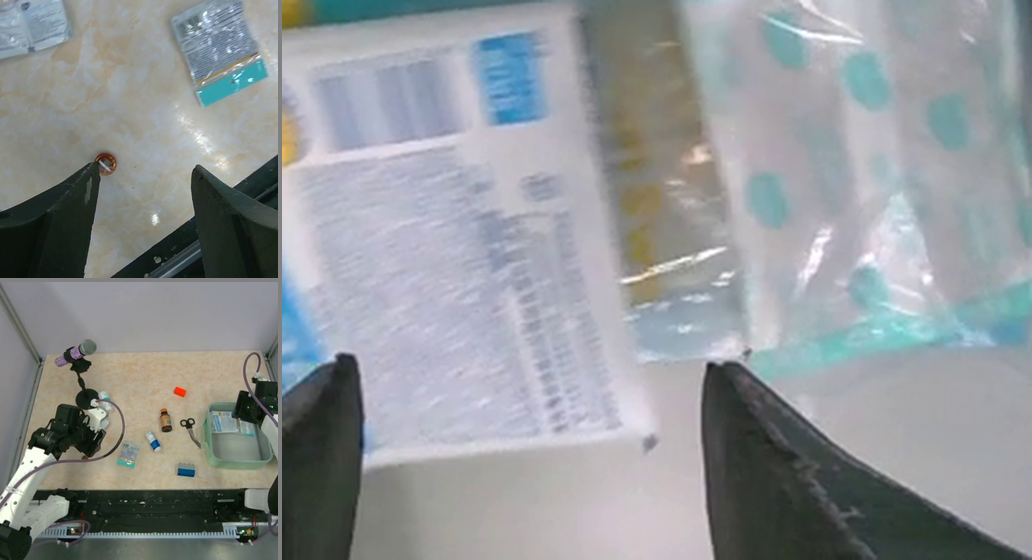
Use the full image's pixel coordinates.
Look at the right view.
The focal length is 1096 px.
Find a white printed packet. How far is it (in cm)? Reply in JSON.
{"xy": [376, 225], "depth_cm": 21.0}
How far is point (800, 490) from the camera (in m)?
0.095
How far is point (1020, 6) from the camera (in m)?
0.223
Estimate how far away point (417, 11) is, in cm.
21.5
